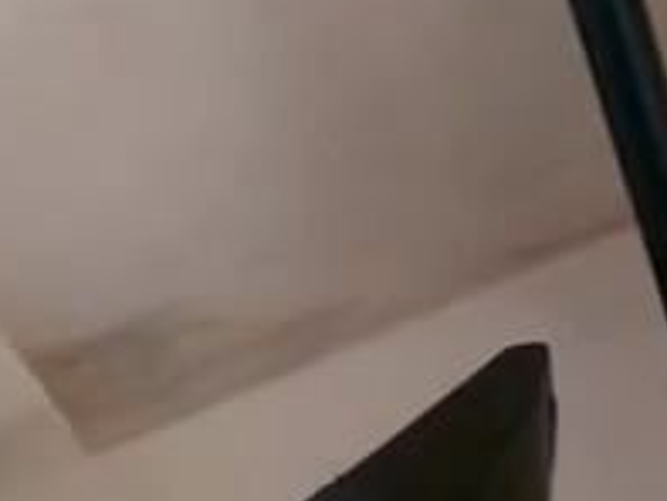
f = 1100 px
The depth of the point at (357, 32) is 11.2 centimeters.
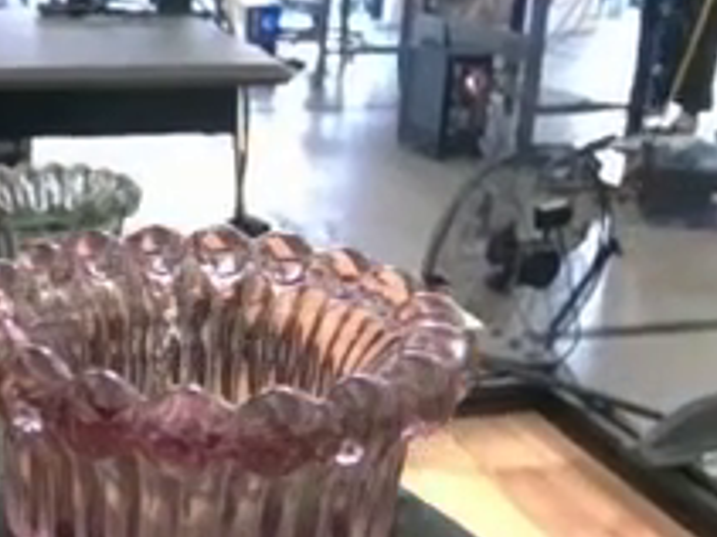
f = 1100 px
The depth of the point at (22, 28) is 121.5 centimeters.
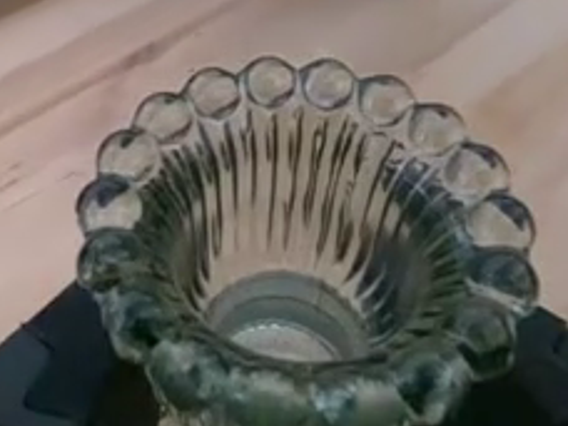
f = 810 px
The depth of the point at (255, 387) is 6.2 centimeters.
